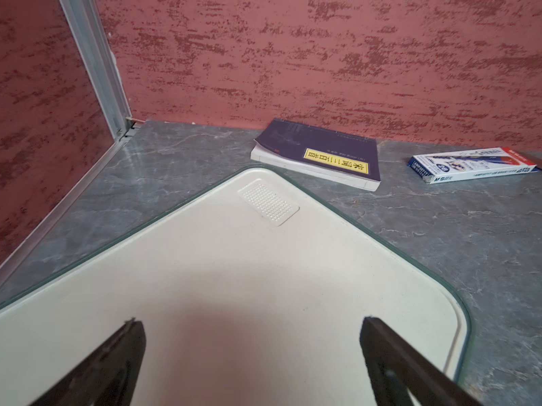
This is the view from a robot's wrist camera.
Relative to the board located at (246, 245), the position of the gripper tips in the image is lower.
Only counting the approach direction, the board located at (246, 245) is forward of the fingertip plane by 5 inches.
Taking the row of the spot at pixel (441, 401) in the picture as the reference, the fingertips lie above it.
